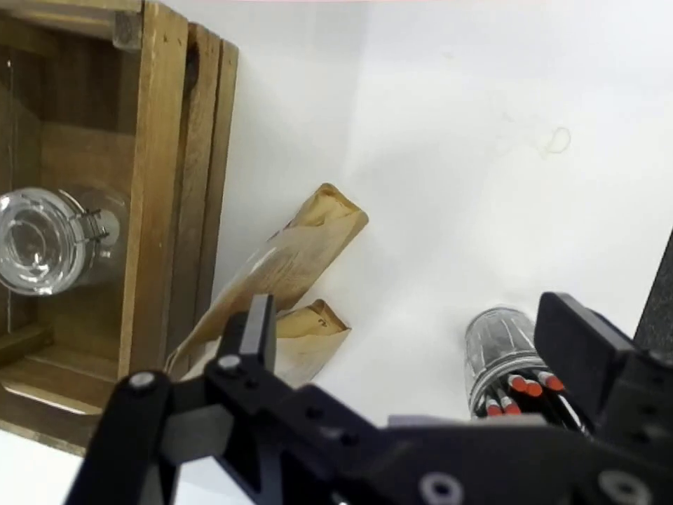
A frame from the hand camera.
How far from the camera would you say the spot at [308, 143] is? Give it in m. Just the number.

0.445

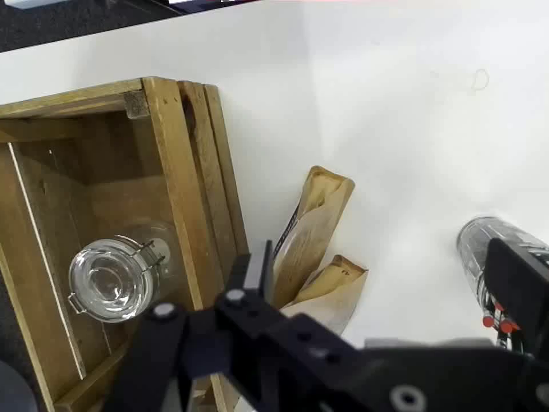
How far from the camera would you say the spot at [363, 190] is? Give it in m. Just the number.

0.455

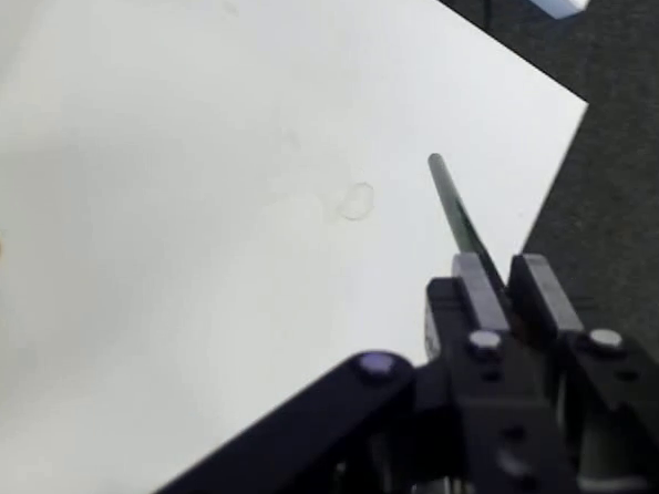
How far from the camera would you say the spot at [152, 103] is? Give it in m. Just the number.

0.358

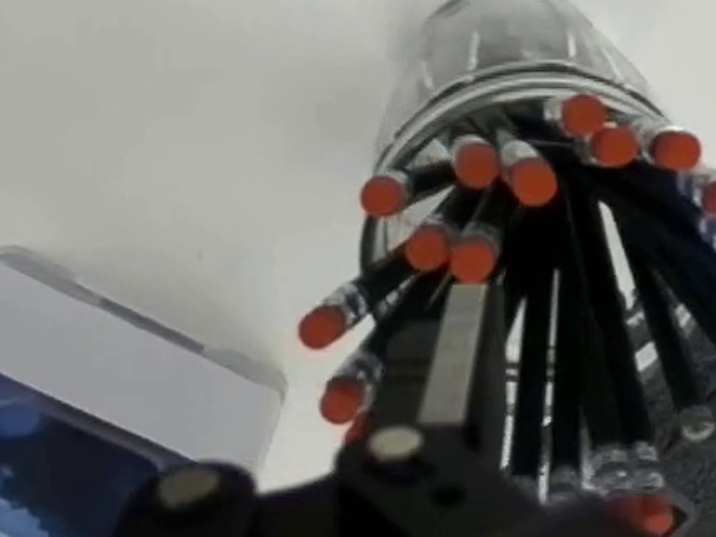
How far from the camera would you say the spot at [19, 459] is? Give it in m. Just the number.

0.359

